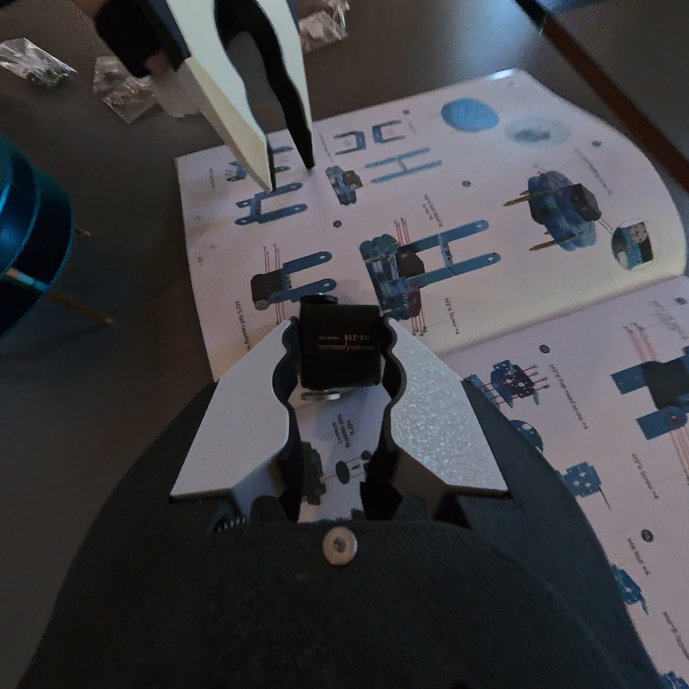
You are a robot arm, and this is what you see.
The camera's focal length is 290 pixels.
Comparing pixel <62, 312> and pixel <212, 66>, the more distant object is pixel <62, 312>.
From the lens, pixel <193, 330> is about 0.17 m away.
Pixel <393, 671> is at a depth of 0.04 m.
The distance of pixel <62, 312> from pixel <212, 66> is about 0.16 m.
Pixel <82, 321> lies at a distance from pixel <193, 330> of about 0.07 m.
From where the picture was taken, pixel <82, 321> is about 0.18 m away.
